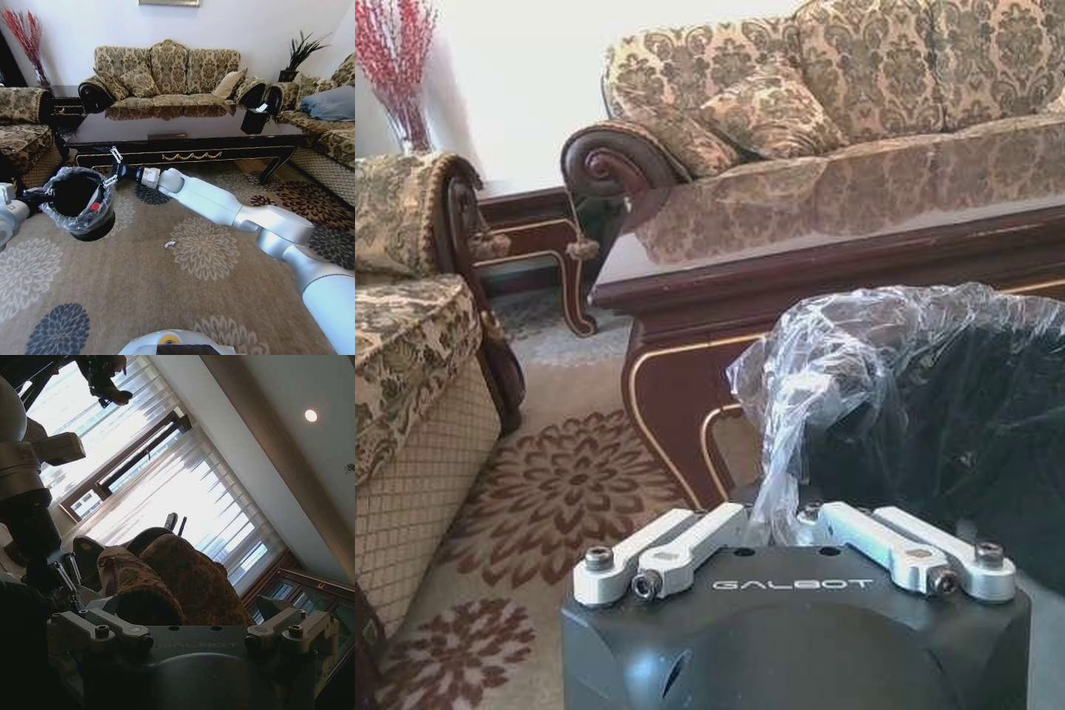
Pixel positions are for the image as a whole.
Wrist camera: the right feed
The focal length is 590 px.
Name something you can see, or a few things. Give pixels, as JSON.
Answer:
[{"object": "crinkled liner", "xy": [902, 332]}]

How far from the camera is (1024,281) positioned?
69.4cm

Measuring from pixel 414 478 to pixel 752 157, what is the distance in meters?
1.47

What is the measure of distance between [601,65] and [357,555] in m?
2.14

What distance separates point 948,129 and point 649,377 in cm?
196.4

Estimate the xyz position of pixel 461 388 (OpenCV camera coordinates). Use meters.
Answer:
(-0.495, 0.067, 1.182)

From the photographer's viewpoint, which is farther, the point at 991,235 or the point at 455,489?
the point at 455,489

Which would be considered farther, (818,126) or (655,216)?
(818,126)

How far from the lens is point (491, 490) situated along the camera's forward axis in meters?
1.22

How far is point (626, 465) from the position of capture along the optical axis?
1226 mm

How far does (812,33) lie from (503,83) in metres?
1.24

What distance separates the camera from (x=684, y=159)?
5.839ft

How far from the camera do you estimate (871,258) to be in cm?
65.0

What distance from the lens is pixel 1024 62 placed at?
2.12m

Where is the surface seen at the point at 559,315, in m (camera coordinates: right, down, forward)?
(-0.573, -0.149, 2.266)

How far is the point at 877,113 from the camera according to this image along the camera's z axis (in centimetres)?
217.4

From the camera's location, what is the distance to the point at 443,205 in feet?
4.03

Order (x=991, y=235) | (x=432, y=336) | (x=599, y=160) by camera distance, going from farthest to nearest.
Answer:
(x=599, y=160), (x=432, y=336), (x=991, y=235)
